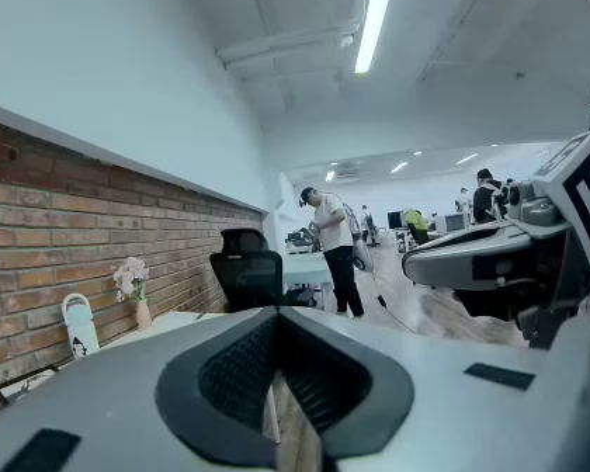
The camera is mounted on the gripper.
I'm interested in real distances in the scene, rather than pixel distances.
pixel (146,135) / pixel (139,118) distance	0.08 meters.
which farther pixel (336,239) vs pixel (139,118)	Pixel (336,239).
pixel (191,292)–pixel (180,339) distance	1.31 meters.
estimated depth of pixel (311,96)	3.00 meters.
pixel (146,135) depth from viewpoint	0.69 meters.
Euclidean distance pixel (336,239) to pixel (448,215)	1.80 meters.
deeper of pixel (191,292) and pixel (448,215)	Pixel (448,215).
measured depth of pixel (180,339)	0.08 meters.
